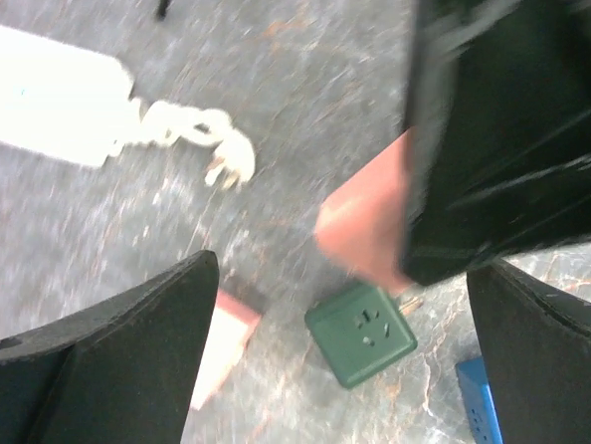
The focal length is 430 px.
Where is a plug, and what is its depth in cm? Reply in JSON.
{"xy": [358, 327], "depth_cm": 27.5}
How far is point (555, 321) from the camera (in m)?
0.087
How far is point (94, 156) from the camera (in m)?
0.341
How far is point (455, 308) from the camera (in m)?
0.335
